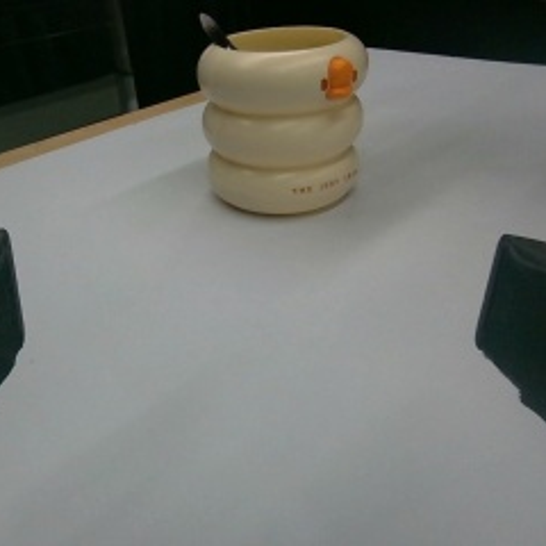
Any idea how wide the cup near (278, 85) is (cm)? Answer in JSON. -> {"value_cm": 9.7}
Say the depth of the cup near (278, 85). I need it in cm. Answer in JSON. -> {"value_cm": 26.9}
